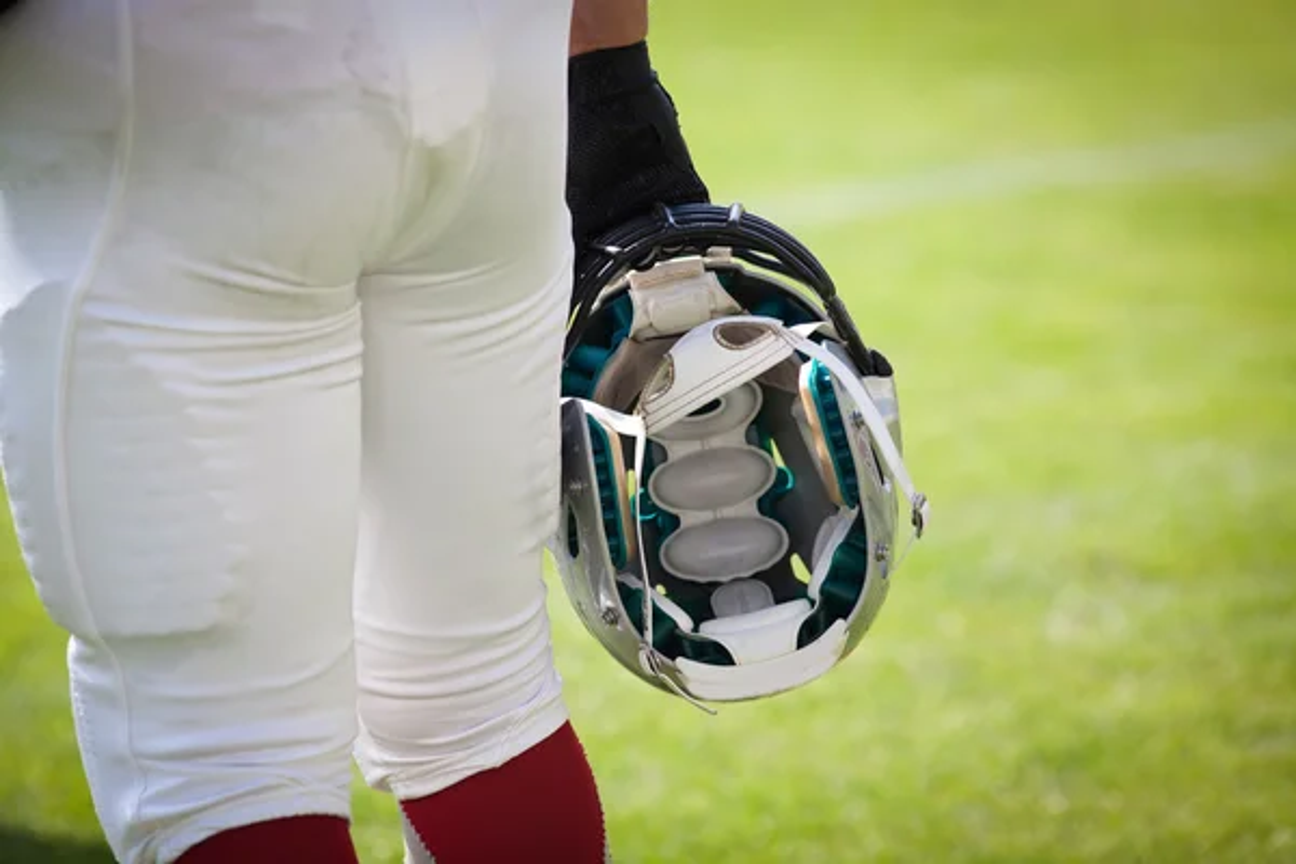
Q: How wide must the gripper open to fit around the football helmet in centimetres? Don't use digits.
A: Twenty centimetres
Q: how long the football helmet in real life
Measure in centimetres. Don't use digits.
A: Twenty-nine centimetres
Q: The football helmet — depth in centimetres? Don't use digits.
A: One hundred sixty-five centimetres
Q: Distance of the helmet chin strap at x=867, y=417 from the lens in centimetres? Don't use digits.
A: One hundred fifty-five centimetres
